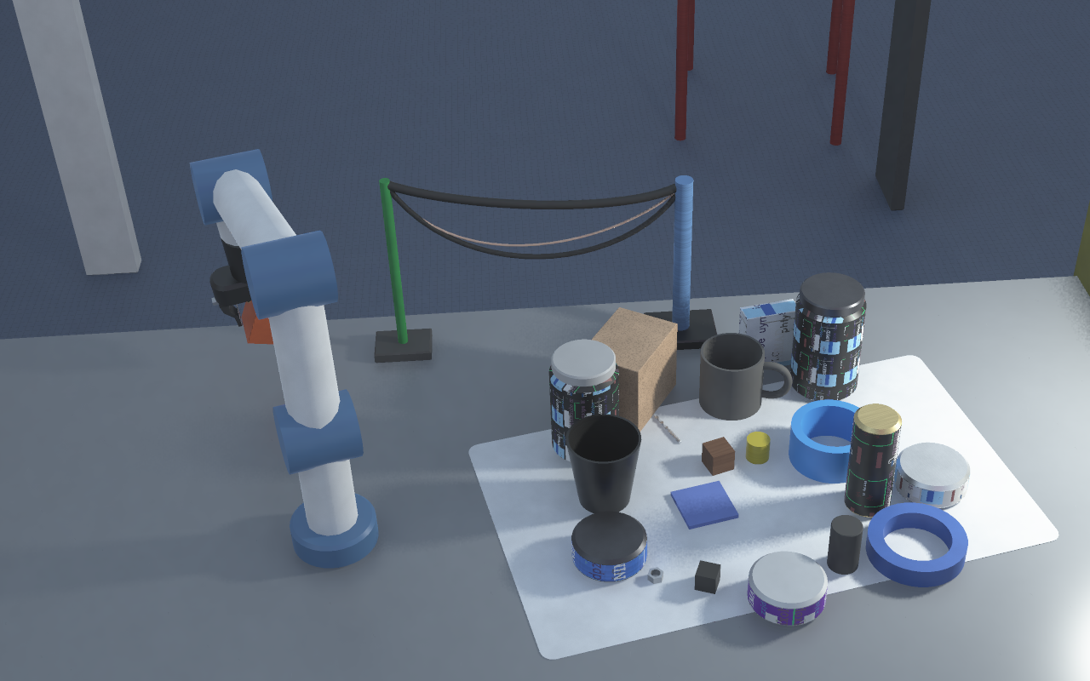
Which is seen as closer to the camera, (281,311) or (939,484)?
(281,311)

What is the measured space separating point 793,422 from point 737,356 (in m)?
0.148

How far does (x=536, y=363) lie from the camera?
1.969 metres

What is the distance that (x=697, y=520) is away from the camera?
1710 millimetres

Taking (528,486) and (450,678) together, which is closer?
(450,678)

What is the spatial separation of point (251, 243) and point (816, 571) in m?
0.699

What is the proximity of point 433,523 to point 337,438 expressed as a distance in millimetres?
204

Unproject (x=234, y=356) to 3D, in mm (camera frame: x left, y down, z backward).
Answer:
(422, 21, -2005)

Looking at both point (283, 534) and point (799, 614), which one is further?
point (283, 534)

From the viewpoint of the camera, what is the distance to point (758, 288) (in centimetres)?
313.2

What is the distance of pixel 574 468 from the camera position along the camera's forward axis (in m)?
1.702

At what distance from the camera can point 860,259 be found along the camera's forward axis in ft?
10.523

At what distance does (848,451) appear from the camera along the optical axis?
1.733 meters

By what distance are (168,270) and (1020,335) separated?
1.965m

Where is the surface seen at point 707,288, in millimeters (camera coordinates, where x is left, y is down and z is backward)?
(-345, -110, -3138)

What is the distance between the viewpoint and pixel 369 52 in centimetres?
411.0

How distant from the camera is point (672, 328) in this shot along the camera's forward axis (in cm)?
185.2
